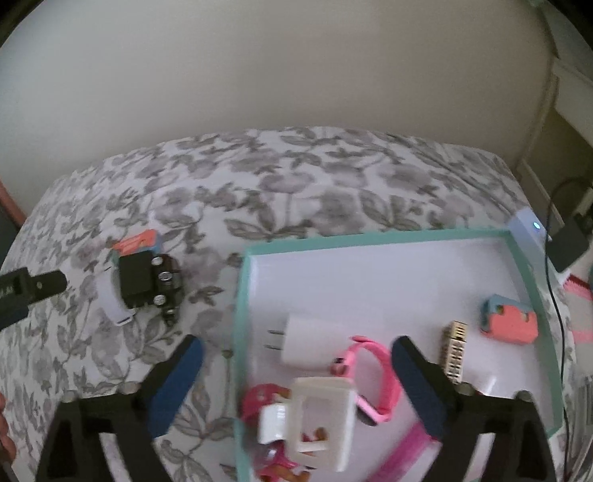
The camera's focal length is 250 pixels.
Estimate the camera's range to the point at (x=426, y=441).
A. 2.6 cm
B. 11.7 cm
C. 1.2 cm
D. 5.5 cm
B.
Estimate how far the point at (x=296, y=310) lies from the point at (x=284, y=119) in the physical scene.
A. 56.4 cm
B. 37.2 cm
C. 85.3 cm
D. 129.2 cm
B.
How much farther from the viewer is the point at (x=284, y=119) than the point at (x=352, y=350)?
A. 7.1 cm
B. 14.3 cm
C. 3.5 cm
D. 28.8 cm
D.
what is distance of the point at (x=411, y=445) to the camera
A. 7.3 cm
B. 11.8 cm
B.
